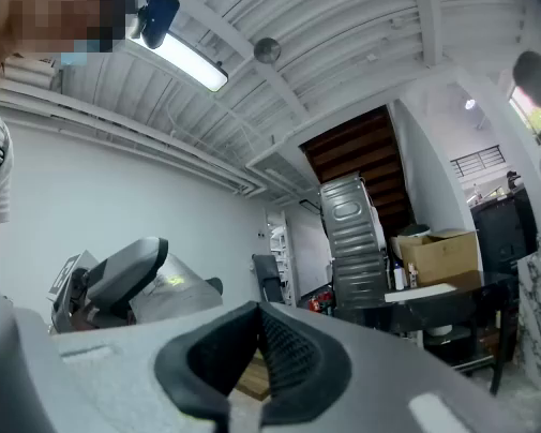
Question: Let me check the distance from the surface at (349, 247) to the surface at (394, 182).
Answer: 166.1 cm

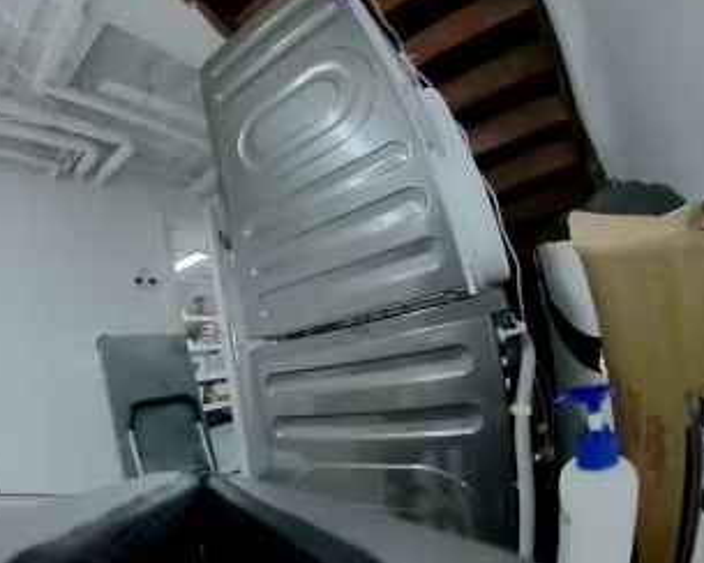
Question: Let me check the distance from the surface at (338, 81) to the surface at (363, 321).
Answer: 49.7 cm

